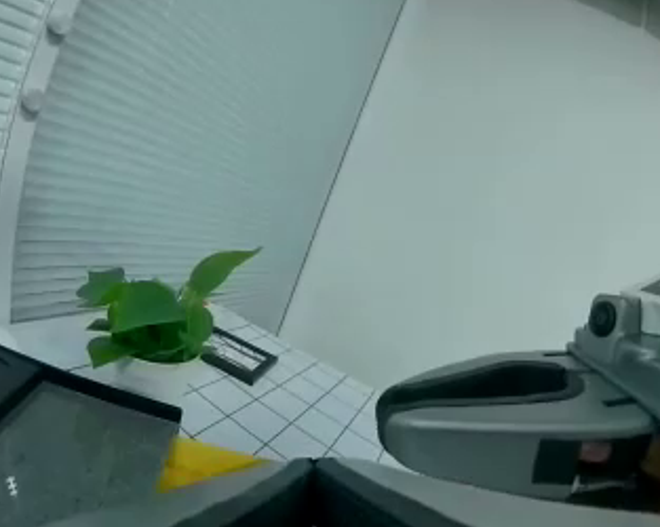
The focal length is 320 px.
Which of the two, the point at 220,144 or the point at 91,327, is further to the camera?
the point at 220,144

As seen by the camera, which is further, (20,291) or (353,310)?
(353,310)

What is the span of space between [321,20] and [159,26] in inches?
21.89

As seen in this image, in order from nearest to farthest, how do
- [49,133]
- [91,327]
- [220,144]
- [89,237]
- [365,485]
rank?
1. [365,485]
2. [91,327]
3. [49,133]
4. [89,237]
5. [220,144]

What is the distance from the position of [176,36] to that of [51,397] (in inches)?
23.62

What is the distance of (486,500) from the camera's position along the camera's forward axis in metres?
0.059

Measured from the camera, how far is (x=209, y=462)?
0.888ft

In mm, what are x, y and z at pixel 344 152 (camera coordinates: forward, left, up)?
(1330, -64, 468)

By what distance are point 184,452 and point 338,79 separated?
116.1cm

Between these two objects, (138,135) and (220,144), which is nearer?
(138,135)

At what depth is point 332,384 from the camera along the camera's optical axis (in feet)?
1.951

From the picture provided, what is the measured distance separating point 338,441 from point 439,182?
1.061m

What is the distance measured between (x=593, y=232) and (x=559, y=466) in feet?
4.489

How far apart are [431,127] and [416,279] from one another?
608 mm

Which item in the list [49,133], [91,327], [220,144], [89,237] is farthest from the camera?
[220,144]

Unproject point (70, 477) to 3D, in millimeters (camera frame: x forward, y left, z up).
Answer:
(156, 188, -151)

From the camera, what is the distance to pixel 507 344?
1.143 meters

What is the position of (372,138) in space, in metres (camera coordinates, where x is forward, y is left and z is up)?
(1.301, -0.177, 0.523)

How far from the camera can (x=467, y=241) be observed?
118.2 cm

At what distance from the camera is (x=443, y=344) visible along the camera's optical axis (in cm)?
120.6

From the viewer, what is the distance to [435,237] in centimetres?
121.7

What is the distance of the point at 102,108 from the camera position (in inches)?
16.59

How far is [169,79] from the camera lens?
1.681ft
